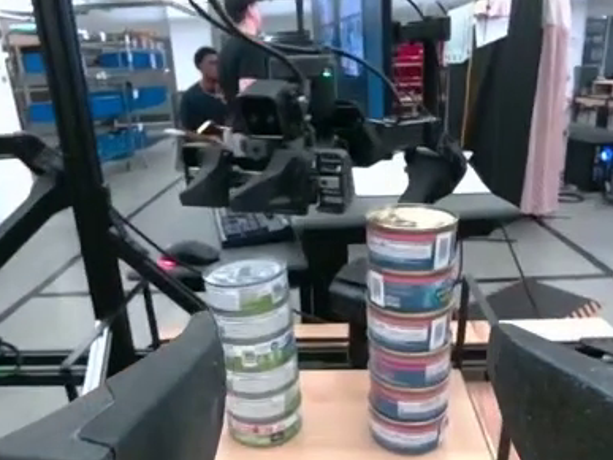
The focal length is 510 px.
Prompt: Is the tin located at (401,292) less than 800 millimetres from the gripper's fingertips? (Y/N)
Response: Y

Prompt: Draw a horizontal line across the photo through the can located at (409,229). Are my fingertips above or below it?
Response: below

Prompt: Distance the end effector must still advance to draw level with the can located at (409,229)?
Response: about 32.8 centimetres

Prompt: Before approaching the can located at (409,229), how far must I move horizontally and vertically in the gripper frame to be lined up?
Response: 6.9 centimetres right; 7.7 centimetres down

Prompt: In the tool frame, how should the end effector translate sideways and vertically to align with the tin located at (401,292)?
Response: 6.5 centimetres right; 13.6 centimetres down

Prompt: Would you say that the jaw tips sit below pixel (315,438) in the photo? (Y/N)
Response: N

